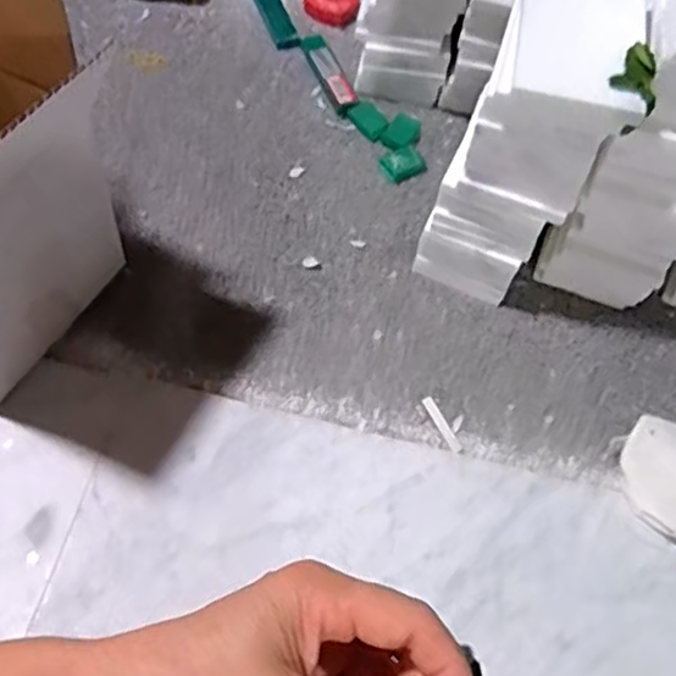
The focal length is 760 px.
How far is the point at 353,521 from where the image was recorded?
497 mm

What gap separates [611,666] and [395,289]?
0.306m

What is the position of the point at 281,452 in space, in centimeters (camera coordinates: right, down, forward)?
(-3.9, 7.8, 52.1)

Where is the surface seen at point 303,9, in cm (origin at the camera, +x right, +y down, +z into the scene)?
(-3.6, -34.0, 78.7)

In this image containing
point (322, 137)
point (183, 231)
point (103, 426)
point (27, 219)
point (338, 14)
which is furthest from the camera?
point (338, 14)

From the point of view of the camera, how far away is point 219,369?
560 millimetres

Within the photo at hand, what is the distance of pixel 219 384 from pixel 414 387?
14.4cm

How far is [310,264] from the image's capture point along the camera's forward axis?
619 millimetres

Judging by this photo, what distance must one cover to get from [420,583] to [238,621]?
0.249m

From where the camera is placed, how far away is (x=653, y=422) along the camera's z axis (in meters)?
0.537

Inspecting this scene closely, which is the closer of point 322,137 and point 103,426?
point 103,426

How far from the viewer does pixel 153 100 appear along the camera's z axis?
70.4 centimetres

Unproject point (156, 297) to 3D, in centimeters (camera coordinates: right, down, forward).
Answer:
(-13.9, -3.1, 58.3)

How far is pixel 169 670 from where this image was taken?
0.806ft

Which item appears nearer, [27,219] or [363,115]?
[27,219]

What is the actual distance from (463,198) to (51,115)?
274 millimetres

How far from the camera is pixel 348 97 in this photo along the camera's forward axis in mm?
714

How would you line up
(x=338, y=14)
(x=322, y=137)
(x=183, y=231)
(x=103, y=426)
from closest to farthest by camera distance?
(x=103, y=426), (x=183, y=231), (x=322, y=137), (x=338, y=14)

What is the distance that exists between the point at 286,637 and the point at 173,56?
62.5cm

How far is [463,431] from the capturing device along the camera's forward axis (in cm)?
55.0

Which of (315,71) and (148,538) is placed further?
(315,71)

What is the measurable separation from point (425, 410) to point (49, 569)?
274 mm

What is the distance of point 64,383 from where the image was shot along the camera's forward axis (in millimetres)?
539
